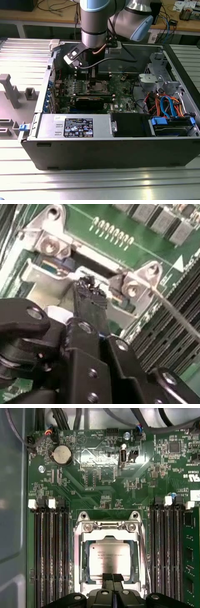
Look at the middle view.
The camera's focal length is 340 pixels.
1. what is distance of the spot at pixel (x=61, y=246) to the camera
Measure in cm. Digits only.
15.5
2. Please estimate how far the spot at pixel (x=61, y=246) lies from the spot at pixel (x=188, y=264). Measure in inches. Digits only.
2.5
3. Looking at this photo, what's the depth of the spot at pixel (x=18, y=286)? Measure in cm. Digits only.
16.6
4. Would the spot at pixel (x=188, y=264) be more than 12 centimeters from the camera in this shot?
Yep
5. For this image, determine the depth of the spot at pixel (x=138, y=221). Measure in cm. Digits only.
15.5
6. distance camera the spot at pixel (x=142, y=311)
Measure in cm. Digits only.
18.2
